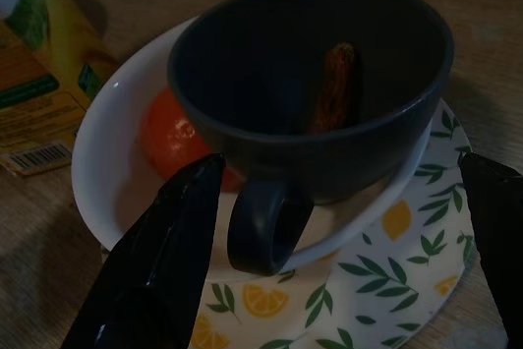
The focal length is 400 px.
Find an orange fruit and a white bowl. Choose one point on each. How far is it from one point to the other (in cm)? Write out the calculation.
Orange fruit: at (262, 304), depth ≈ 16.2 cm
White bowl: at (116, 184), depth ≈ 16.8 cm
Difference across the image ≈ 7.9 cm
Depth difference = 16.8 - 16.2 = 0.6 cm
Total distance = sqrt(difference across the image^2 + depth difference^2) = sqrt(7.9^2 + 0.6^2) = 7.9 cm
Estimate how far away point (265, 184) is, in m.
0.121
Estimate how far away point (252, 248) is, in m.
0.110
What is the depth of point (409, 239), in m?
0.168
